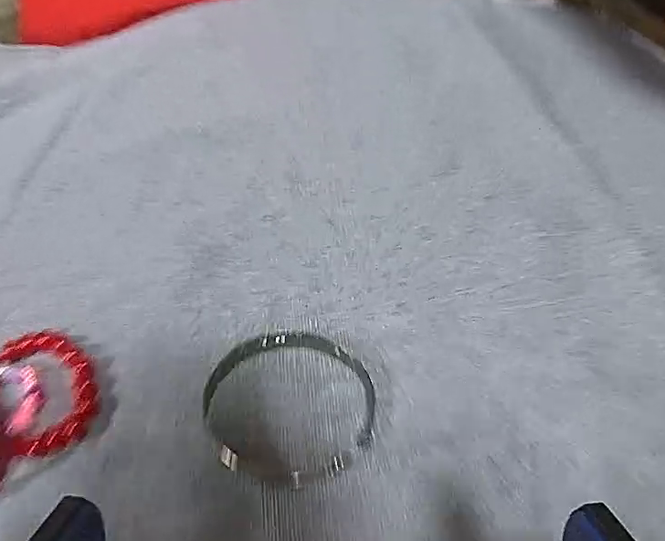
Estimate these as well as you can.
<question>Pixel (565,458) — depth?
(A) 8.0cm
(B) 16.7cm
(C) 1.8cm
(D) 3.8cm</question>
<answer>B</answer>
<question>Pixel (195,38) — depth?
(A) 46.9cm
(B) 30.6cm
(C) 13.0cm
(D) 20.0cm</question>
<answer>A</answer>
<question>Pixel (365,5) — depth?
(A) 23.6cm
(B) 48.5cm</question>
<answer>B</answer>
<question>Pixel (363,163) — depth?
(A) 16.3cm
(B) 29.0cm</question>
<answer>B</answer>
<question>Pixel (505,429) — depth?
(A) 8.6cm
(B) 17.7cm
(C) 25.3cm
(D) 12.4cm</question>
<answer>B</answer>
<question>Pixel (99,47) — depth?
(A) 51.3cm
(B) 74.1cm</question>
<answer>A</answer>
